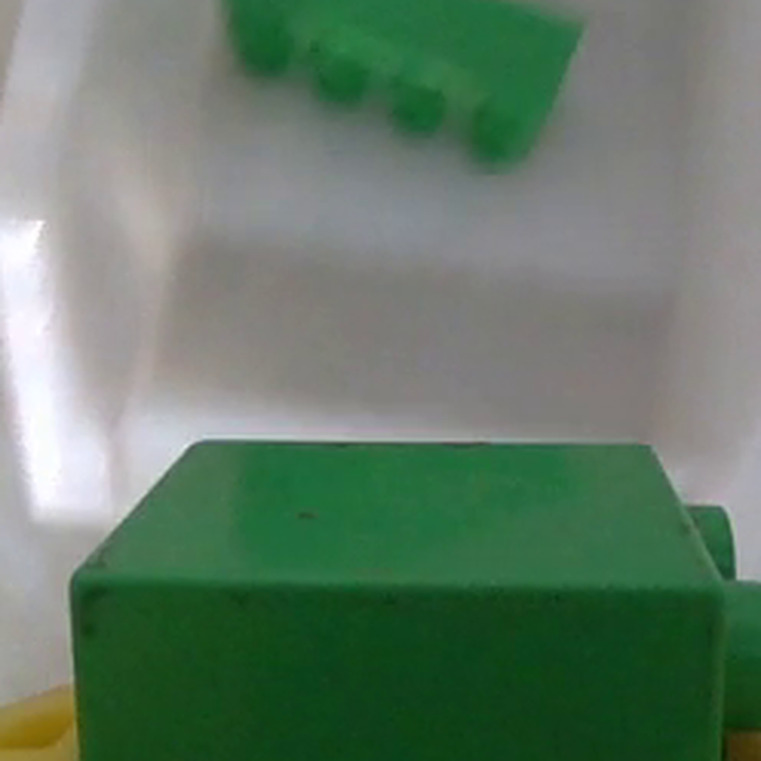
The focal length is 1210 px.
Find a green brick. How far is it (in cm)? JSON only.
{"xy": [397, 688], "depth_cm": 6.7}
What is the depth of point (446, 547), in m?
0.073
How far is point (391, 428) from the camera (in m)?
0.236
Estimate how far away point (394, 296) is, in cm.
23.9
